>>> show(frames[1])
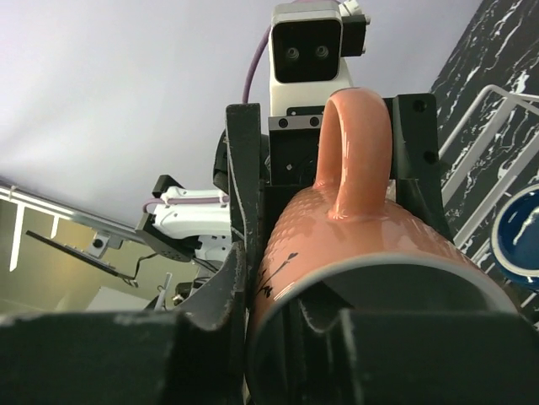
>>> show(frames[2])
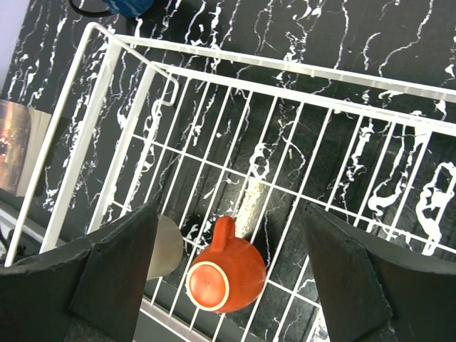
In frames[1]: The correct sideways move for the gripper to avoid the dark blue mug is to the left.
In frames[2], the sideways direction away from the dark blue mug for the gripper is right.
